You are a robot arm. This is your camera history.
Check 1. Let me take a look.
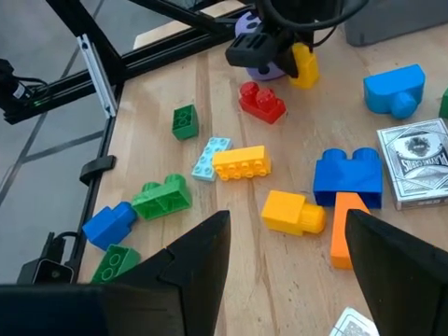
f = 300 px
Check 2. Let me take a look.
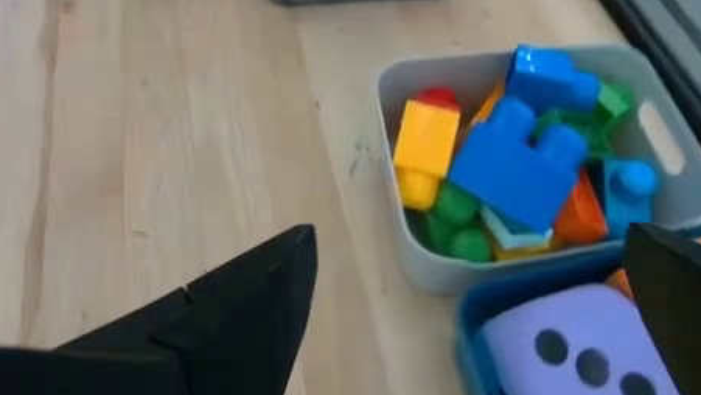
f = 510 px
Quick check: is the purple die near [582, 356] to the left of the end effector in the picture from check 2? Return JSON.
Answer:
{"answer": false}
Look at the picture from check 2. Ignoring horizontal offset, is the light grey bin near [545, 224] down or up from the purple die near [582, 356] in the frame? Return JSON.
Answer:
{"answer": "up"}
